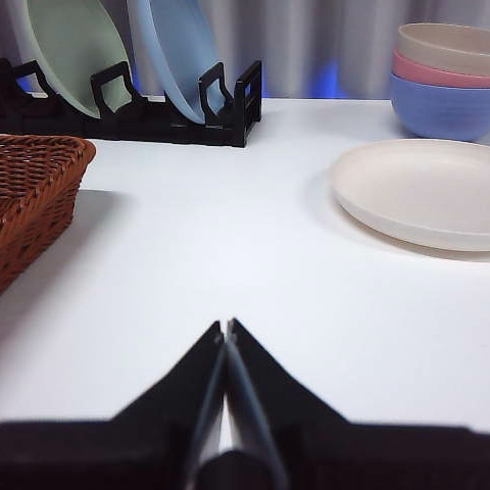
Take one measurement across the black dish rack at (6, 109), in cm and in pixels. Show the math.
True size ≈ 9.0 cm
Edge pixels: (107, 68), (107, 138)
Size in pixels = 138 - 68 = 70 px
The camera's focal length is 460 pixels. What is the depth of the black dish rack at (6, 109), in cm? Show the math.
Depth = focal length · true size / size in pixels = 460 · 9.0 / 70 = 59.1 cm
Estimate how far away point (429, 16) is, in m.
0.67
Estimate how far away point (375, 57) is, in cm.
69.1
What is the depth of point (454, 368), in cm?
25.7
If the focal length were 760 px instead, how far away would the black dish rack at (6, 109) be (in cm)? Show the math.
Depth = focal length · true size / size in pixels = 760 · 9.0 / 70 = 97.7 cm
